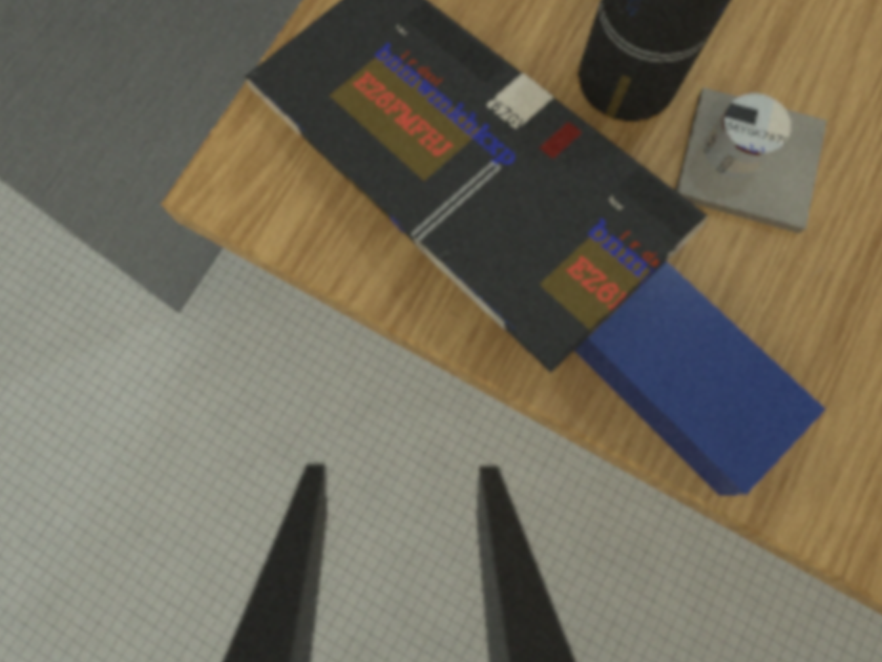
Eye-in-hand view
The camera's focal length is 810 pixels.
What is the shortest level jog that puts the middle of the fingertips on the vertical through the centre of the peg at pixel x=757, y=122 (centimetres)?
Around 23 centimetres.
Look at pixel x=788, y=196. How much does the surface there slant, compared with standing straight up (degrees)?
Around 90°.
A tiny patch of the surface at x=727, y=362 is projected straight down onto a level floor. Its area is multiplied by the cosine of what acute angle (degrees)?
Around 0°.
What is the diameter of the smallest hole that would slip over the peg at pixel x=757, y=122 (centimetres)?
Around 3 centimetres.
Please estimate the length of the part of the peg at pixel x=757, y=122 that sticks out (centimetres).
Around 3 centimetres.
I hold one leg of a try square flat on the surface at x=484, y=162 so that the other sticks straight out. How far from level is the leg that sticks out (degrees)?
Around 81°.
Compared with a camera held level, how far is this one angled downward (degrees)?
Around 78°.
